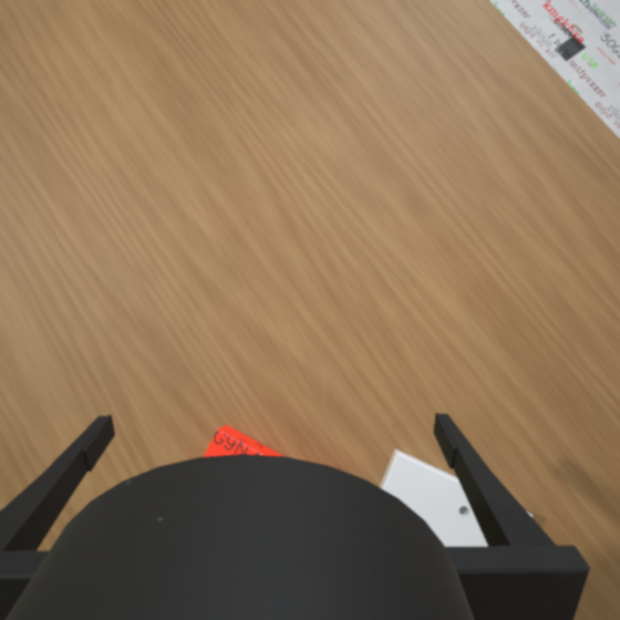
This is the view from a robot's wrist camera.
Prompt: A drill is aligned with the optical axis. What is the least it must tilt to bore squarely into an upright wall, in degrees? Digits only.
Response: 81

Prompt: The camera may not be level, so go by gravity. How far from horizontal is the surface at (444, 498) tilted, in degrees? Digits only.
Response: 0

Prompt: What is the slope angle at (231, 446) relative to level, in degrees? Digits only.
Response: 1

